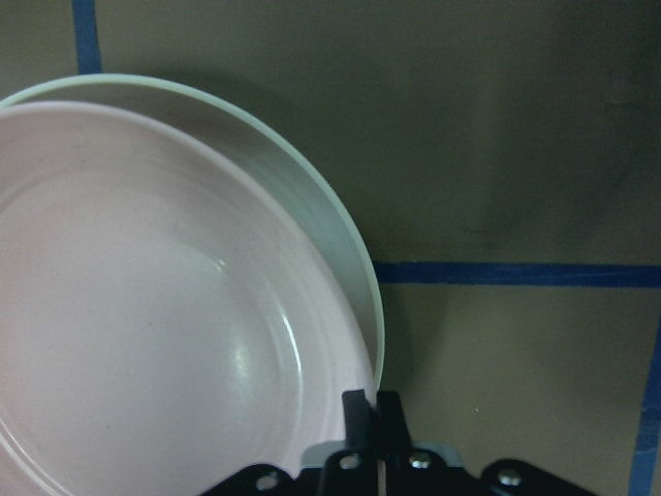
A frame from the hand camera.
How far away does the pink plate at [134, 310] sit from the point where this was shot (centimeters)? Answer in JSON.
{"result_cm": 21}
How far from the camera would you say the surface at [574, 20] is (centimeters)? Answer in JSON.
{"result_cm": 18}
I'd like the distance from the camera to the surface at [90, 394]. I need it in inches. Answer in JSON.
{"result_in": 9}
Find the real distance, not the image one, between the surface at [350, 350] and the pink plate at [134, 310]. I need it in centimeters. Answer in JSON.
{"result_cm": 10}
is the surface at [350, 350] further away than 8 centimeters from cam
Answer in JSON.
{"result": true}
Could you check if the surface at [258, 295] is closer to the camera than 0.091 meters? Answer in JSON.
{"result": false}
